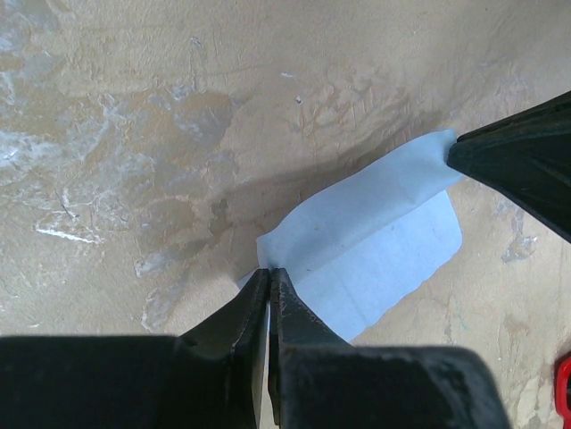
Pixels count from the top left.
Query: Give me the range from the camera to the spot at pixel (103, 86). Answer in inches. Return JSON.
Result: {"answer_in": 5.6}
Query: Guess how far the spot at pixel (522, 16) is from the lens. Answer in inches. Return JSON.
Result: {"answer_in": 8.7}
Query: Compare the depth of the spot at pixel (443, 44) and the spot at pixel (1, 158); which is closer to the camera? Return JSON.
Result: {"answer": "spot at pixel (1, 158)"}
